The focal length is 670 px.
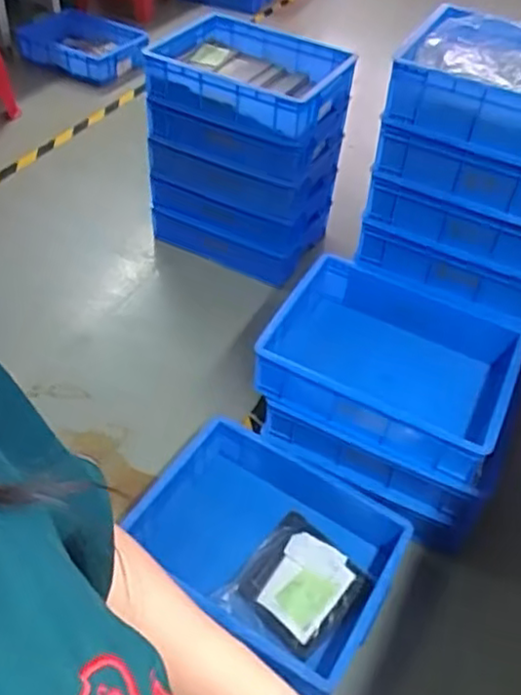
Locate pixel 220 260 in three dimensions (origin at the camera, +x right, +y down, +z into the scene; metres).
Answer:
(-0.103, -0.223, 1.695)

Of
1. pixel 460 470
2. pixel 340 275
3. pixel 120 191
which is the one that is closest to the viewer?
pixel 460 470

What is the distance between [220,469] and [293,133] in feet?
2.247

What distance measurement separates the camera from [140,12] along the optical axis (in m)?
2.612

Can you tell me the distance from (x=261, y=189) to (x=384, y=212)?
0.403 metres

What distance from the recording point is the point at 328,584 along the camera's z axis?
1.148 metres

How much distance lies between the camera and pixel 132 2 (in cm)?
254.9

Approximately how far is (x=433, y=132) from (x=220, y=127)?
0.554 metres

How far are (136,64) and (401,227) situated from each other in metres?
1.538

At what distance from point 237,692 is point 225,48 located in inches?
56.99

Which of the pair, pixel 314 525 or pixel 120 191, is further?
pixel 120 191

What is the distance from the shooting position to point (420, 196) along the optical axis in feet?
3.738

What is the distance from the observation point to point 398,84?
1.030m

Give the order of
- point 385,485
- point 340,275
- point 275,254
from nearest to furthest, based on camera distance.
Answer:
point 385,485, point 340,275, point 275,254

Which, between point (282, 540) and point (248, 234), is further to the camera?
point (248, 234)

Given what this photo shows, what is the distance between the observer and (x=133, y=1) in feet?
8.342

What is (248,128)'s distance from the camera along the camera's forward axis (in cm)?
141.0

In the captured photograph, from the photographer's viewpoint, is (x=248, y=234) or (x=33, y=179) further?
(x=33, y=179)

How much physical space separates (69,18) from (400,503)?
2066 mm

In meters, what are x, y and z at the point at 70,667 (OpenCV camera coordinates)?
(-0.057, 0.096, 0.215)

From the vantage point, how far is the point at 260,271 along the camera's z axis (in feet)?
5.469

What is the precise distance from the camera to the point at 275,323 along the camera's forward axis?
3.841ft

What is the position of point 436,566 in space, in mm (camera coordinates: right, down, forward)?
(306, 377, 1202)
